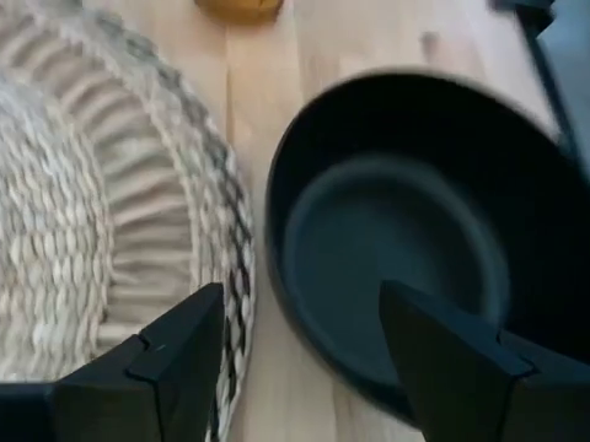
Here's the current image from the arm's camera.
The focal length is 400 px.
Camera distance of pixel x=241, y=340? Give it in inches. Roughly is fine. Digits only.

7

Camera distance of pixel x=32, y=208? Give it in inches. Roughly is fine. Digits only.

7

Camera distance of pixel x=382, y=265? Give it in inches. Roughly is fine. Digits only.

9

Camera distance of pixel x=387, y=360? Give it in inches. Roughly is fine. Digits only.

8

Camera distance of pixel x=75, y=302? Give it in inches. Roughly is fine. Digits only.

6

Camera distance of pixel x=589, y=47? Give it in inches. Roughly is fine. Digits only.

82

